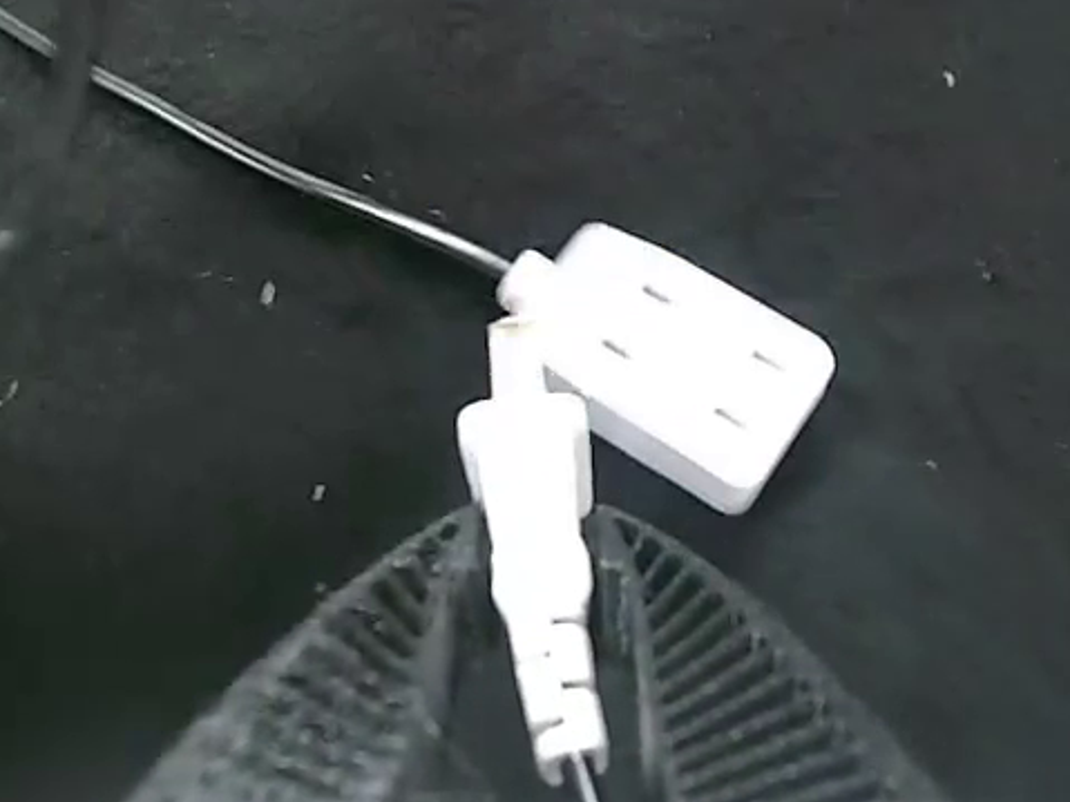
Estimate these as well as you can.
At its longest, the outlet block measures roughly 2in.
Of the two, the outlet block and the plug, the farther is the outlet block.
